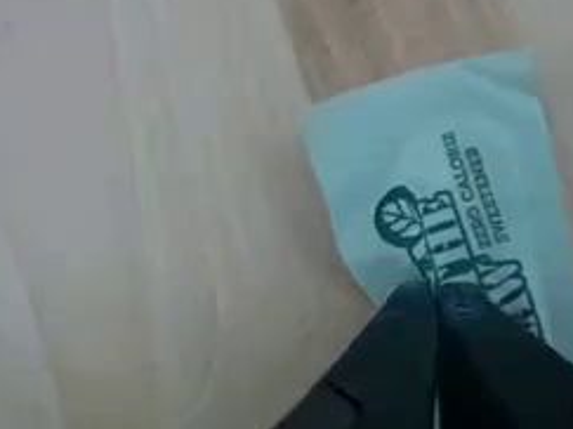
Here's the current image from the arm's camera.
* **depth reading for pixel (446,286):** 0.099 m.
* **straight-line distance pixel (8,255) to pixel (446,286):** 0.058 m.
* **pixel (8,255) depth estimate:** 0.104 m.
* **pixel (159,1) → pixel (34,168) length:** 0.029 m.
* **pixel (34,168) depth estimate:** 0.105 m.
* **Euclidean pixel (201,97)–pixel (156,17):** 0.013 m.
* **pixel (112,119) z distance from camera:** 0.106 m.
